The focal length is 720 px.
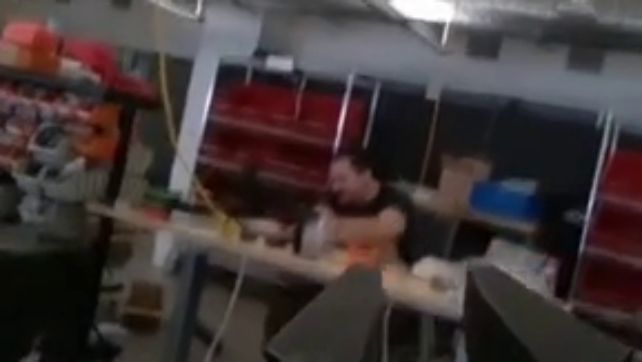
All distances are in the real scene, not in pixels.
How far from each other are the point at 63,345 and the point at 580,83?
330.4 centimetres

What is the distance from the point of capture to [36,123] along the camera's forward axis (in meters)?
2.98

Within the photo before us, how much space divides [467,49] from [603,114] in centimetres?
94.8

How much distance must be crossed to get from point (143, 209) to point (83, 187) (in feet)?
0.81

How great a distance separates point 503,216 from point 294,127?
61.64 inches

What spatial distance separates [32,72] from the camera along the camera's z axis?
3.04 m

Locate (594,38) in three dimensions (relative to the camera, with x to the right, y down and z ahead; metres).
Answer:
(1.697, -0.883, 4.349)

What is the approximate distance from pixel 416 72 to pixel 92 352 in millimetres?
2667

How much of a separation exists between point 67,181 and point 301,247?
97.9 centimetres

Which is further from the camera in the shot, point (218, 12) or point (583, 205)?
point (218, 12)

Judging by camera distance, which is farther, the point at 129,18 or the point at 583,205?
the point at 129,18

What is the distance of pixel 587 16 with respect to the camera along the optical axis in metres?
4.04

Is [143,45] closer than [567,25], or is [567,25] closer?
[567,25]

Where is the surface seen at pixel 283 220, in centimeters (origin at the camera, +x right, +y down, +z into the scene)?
(-15.4, 16.8, 305.4)

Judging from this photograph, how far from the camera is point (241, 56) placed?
5023 millimetres

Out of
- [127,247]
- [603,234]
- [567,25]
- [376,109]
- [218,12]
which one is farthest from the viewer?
[218,12]

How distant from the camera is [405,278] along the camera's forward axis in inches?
97.47

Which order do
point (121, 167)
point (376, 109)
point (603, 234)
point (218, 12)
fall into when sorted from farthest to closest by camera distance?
point (218, 12) → point (376, 109) → point (603, 234) → point (121, 167)

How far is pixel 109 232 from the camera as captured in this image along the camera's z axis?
9.705ft

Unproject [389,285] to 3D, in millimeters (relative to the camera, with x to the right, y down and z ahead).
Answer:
(229, 343, 2357)

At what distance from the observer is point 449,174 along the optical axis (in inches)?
169.27

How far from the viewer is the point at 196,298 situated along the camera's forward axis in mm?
3118

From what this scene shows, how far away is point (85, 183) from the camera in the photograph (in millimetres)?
2861
